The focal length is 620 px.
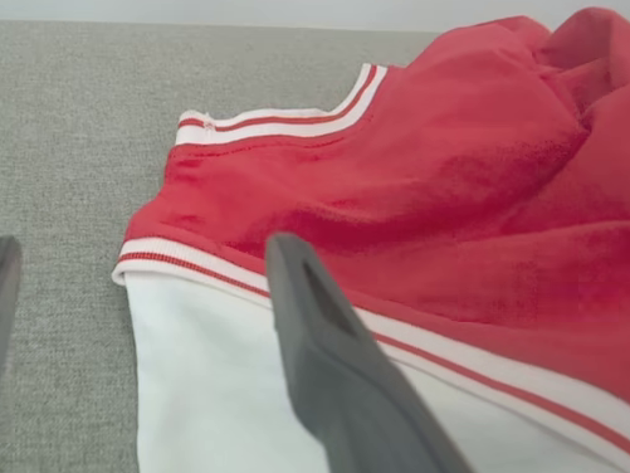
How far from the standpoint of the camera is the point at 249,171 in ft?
0.766

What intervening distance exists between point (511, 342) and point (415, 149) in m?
0.078

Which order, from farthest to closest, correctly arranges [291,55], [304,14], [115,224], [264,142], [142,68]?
[304,14]
[291,55]
[142,68]
[264,142]
[115,224]

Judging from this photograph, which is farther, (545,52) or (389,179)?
(545,52)

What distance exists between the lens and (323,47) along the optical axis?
41.5 centimetres

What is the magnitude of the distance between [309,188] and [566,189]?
87 millimetres

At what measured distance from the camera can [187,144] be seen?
0.790 feet

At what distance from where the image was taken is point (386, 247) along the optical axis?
230 mm

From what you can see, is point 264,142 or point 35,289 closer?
point 35,289

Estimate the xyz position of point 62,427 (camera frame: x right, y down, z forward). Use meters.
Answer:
(-0.069, 0.054, 0.158)

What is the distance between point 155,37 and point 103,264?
22.6 centimetres

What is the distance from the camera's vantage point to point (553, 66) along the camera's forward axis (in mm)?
284

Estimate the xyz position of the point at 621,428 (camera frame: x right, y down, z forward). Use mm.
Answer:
(84, 54, 197)

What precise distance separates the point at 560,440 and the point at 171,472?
0.112m

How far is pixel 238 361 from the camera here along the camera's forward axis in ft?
0.598

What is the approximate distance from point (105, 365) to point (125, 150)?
0.117m

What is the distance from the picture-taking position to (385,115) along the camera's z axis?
0.911ft

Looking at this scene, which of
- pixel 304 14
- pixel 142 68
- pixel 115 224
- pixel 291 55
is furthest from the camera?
pixel 304 14

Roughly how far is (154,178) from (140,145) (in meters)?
0.026

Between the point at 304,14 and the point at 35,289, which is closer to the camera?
the point at 35,289

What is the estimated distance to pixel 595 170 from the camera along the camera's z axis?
241mm

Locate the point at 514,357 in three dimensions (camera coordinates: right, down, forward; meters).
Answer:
(0.058, 0.036, 0.203)

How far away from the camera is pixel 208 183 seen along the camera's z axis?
228 mm
